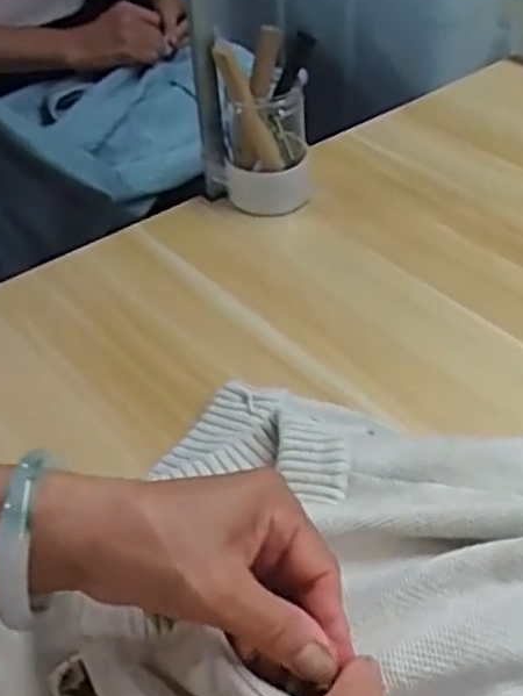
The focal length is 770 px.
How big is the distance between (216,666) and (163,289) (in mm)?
408

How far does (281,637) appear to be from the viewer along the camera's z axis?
296 millimetres

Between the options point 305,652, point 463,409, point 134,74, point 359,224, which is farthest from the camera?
point 134,74

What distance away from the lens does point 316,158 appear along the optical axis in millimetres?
838

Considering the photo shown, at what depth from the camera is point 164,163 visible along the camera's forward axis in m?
1.010

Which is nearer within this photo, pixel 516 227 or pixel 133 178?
pixel 516 227

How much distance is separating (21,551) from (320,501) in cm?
19.2

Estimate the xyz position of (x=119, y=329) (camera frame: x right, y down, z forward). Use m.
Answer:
(-0.115, -0.015, 0.639)

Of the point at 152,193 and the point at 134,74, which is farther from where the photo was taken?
the point at 134,74

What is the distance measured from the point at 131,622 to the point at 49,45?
922 millimetres

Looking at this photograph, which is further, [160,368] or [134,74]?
[134,74]

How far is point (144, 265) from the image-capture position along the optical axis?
27.73 inches

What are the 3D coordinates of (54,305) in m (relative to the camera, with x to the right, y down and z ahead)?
(-0.173, -0.036, 0.660)

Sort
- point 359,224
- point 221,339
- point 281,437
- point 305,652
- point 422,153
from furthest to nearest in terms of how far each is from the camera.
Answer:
point 422,153 → point 359,224 → point 221,339 → point 281,437 → point 305,652

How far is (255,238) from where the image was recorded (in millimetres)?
734

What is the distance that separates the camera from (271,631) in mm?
294

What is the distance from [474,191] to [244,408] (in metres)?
0.392

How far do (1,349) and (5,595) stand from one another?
0.349 metres

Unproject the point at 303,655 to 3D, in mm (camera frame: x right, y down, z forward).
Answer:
(17, 119, 299)

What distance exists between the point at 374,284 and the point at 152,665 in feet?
1.242

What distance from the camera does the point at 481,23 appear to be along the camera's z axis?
1150 mm

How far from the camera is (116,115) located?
3.536 feet

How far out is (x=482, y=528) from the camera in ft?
1.232
